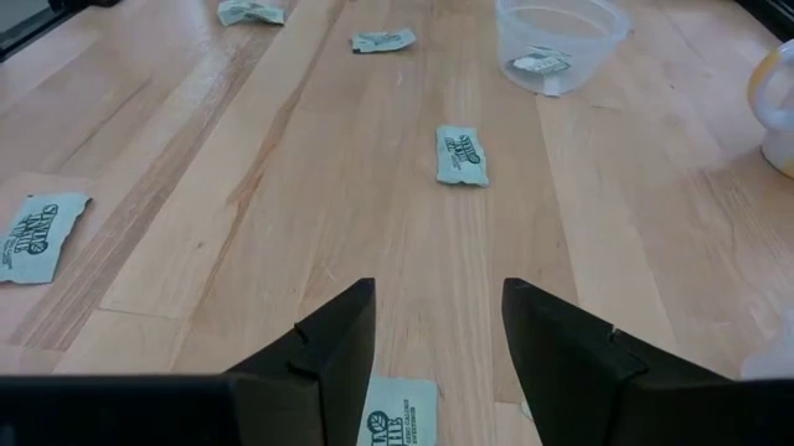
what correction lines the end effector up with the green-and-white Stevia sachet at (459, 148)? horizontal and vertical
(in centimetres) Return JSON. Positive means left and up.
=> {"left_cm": -3.2, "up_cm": 0.7}
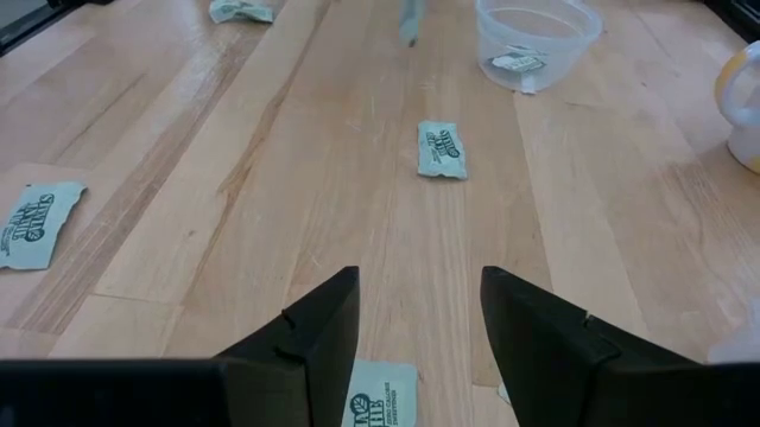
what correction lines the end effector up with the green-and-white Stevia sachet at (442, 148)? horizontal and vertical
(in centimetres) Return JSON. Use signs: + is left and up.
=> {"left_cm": -3.3, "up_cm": 0.3}
